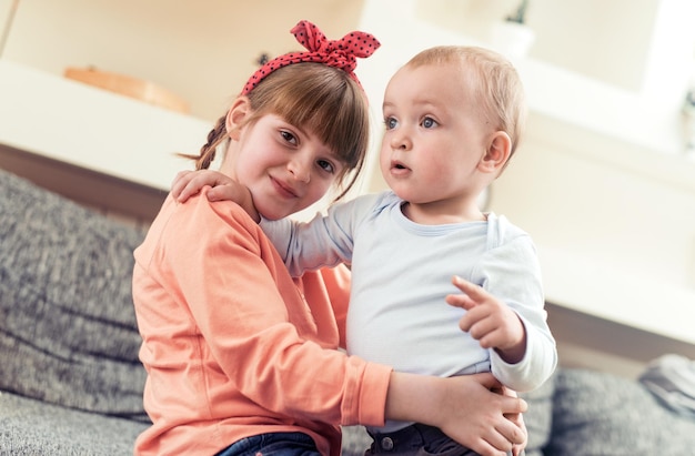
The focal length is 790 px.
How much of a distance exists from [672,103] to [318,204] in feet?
3.82

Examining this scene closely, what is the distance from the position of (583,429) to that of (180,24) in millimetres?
1638

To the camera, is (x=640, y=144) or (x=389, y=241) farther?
(x=640, y=144)

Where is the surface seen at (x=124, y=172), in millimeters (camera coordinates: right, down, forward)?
(-567, -141, 2018)

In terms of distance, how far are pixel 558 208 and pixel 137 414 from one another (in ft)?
5.09

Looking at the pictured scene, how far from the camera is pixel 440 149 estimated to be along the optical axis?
3.28 feet

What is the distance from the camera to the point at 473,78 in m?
1.01

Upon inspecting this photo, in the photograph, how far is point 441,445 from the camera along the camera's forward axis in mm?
952

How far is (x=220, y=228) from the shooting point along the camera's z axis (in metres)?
1.00

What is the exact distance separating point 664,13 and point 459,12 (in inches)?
24.8

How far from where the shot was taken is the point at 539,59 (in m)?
2.63

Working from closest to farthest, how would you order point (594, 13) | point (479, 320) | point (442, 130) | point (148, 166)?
point (479, 320) < point (442, 130) < point (148, 166) < point (594, 13)

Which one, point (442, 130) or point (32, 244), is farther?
point (32, 244)

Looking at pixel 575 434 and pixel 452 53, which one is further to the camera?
pixel 575 434

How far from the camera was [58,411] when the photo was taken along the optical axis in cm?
161

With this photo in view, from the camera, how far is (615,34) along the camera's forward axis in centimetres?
263

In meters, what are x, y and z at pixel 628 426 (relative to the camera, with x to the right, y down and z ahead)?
(0.75, 0.53, 2.12)

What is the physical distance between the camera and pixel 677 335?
2367mm

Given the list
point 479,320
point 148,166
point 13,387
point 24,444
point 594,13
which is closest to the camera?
point 479,320

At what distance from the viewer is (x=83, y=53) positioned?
2299mm

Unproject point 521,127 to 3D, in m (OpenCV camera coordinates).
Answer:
(0.23, -0.14, 1.07)

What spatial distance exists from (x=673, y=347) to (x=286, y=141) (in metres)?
2.05

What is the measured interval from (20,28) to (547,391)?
5.95 feet
